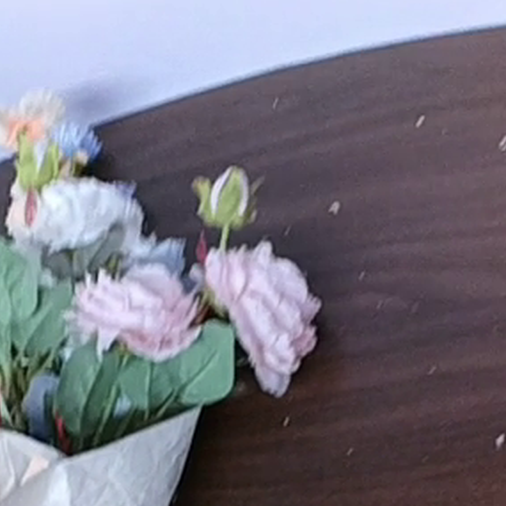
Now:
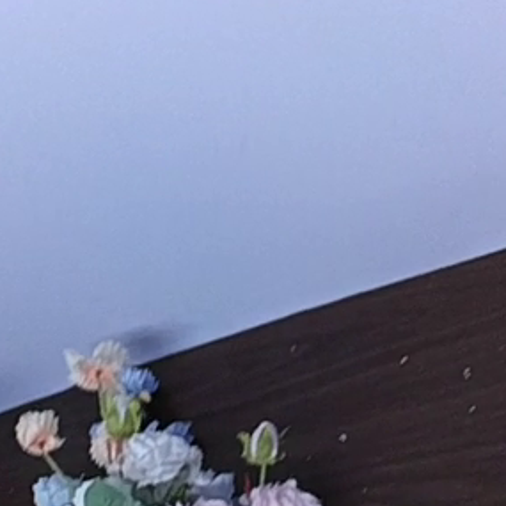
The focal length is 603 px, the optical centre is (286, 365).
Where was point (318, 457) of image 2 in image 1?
[301, 229]
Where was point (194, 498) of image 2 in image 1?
[127, 268]
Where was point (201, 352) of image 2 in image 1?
[159, 110]
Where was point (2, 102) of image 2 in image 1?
out of view
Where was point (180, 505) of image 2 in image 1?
[104, 274]
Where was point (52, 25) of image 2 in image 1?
out of view
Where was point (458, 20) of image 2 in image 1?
out of view
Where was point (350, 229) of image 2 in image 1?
out of view
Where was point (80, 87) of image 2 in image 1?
out of view
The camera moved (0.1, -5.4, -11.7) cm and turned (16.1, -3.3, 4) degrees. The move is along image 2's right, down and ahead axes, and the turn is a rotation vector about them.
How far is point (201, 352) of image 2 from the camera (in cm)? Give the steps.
Match in image 1: (159, 110)
Lens distortion: too large to triangulate
Depth ≈ 62.9 cm
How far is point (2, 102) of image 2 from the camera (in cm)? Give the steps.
Match in image 1: out of view, so can't triangulate
Depth ≈ 44.6 cm
